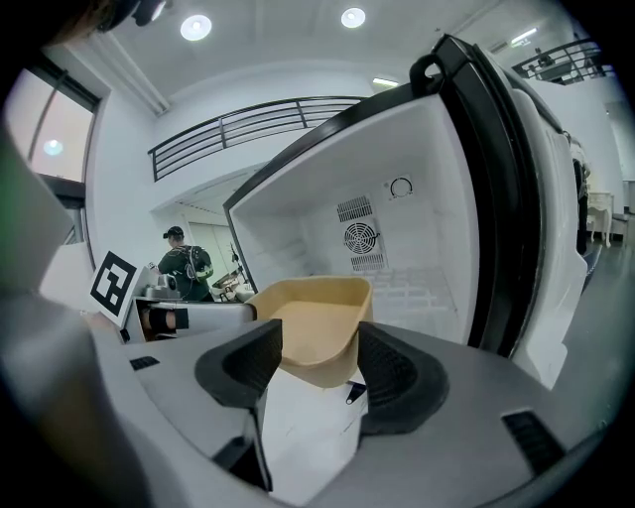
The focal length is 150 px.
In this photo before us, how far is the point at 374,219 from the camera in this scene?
0.341 meters

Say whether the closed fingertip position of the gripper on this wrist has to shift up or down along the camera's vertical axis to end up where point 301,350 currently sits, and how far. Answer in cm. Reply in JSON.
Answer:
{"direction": "down", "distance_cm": 3.9}

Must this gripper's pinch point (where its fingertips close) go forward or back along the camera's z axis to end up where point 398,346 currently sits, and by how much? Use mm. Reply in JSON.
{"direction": "back", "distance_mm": 52}

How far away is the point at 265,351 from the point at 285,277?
0.320m

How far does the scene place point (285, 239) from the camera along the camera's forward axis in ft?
1.325

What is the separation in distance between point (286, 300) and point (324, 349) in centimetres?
8.3

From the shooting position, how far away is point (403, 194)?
288 mm

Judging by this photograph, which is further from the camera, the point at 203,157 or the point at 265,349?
the point at 203,157

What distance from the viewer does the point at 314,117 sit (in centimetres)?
243.0

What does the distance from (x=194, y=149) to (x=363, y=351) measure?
140.69 inches

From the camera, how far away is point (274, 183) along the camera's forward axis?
0.694 feet

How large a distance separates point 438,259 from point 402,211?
0.130 metres

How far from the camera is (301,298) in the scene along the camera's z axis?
175 millimetres

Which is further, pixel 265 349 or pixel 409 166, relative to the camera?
pixel 409 166

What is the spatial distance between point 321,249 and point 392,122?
1.200 ft

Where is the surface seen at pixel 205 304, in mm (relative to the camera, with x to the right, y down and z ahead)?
(-101, 49, 111)

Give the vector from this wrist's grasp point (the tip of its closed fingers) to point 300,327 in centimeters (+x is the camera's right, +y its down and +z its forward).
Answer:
(-1.2, 2.6, 3.4)

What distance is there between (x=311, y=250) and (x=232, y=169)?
8.395ft

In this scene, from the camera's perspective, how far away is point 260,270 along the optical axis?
0.335 m

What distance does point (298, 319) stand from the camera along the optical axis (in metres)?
0.149

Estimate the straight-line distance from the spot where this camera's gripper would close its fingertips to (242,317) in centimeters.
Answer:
6.4

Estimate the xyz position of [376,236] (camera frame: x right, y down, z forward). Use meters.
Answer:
(0.137, -0.031, 0.342)

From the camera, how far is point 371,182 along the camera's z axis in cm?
31.7

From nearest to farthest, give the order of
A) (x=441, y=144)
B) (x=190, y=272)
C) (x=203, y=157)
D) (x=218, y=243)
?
(x=441, y=144) < (x=190, y=272) < (x=203, y=157) < (x=218, y=243)

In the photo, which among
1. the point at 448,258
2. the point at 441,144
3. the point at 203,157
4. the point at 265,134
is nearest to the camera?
the point at 441,144

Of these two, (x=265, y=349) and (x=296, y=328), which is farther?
(x=296, y=328)

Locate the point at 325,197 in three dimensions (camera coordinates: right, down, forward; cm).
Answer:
(1.9, -14.0, 39.2)
